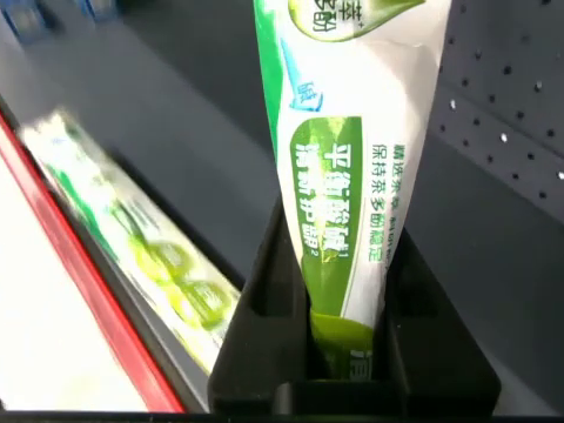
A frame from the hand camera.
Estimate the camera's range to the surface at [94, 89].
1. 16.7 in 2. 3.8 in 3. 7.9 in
1

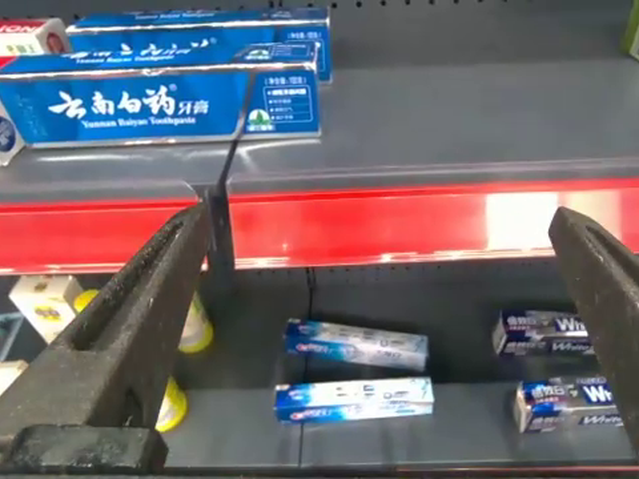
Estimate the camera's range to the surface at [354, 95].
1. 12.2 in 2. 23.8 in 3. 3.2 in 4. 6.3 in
1

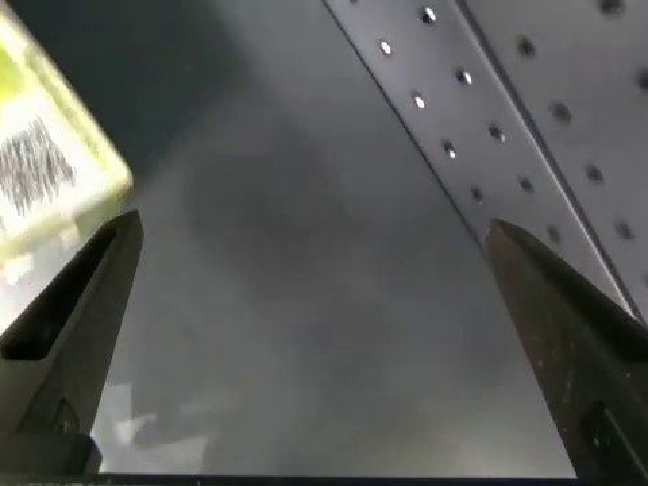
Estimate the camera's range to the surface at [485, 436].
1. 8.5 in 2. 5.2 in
1

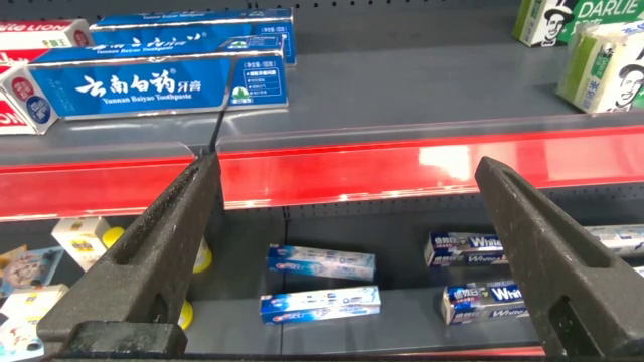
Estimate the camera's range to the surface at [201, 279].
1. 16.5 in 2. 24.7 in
2

